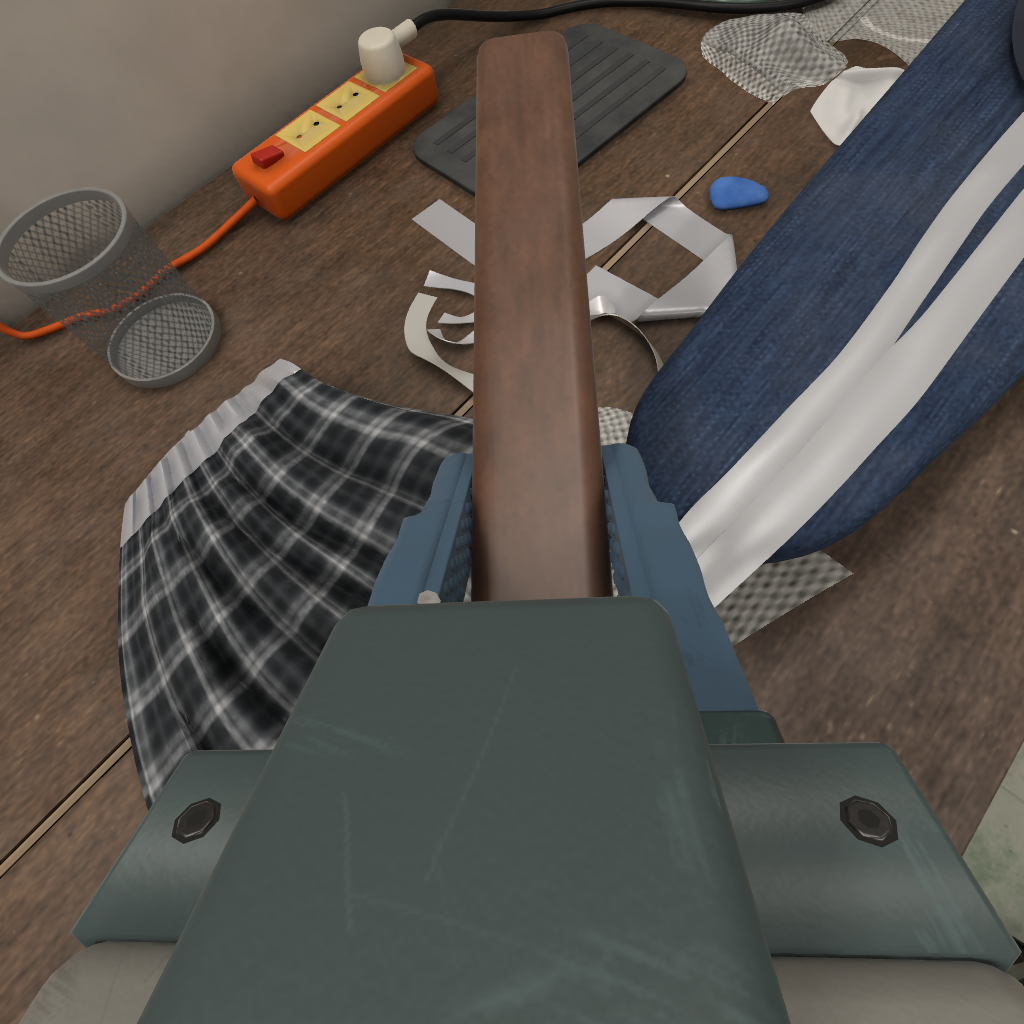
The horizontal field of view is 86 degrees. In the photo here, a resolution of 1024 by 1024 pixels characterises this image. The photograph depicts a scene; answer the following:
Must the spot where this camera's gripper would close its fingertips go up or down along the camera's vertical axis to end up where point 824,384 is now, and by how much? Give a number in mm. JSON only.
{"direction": "up", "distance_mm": 42}

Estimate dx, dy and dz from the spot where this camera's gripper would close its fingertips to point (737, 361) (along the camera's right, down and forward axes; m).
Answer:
(0.090, -0.054, 0.072)

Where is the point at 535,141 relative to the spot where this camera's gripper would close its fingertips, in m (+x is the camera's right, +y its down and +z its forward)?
(-0.001, -0.112, 0.015)

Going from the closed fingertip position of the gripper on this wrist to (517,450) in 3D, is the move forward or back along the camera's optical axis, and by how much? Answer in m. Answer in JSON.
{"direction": "back", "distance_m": 0.025}

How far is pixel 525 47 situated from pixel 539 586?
0.20m

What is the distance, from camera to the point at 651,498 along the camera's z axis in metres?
0.13

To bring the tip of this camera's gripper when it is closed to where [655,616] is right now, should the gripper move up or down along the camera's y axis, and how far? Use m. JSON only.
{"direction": "down", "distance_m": 0.021}

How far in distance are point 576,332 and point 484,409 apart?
0.04 m

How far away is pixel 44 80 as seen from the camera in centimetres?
38.1

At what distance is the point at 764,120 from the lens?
44.7 centimetres

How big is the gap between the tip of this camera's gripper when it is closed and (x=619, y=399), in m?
0.21

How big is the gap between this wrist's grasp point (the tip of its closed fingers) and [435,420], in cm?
17.9

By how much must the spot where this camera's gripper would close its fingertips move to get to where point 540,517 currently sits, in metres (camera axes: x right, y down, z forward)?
(-0.002, 0.013, -0.033)

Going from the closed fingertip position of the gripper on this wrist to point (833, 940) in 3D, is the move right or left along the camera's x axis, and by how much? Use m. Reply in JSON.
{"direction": "right", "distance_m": 0.017}

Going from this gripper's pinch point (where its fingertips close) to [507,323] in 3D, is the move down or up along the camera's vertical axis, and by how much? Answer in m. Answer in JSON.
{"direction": "up", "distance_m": 0.042}

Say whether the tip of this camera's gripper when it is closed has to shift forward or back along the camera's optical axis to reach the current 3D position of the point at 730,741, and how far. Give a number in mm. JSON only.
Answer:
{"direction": "back", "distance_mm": 98}

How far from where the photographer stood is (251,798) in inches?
1.43

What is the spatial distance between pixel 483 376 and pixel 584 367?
0.092 feet

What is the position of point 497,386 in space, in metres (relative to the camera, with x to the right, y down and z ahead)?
(-0.004, -0.034, 0.150)

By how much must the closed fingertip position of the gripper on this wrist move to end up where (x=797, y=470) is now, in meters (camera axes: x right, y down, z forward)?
(0.103, -0.005, 0.048)
